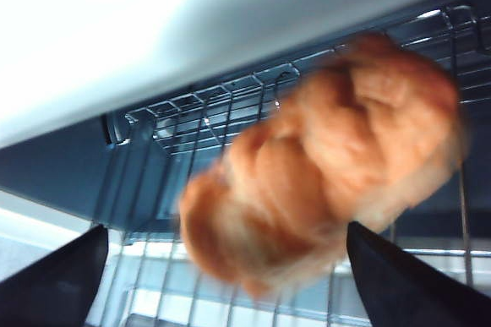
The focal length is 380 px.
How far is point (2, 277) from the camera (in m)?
0.520
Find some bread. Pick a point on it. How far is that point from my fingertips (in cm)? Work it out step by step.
Where the fingertips would meet: pixel (230, 235), depth: about 12.3 cm
Bread: pixel (330, 171), depth: about 12.4 cm
Forward = object depth - fingertip depth = 12.4 - 12.3 = 0.1 cm
Right of the fingertips: about 3.3 cm
Down from the fingertips: about -2.1 cm
Total distance = sqrt(forward^2 + right^2 + down^2) = sqrt(0.1^2 + 3.3^2 + (-2.1)^2) = 3.9 cm
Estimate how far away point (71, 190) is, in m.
0.257
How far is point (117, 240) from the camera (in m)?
0.274
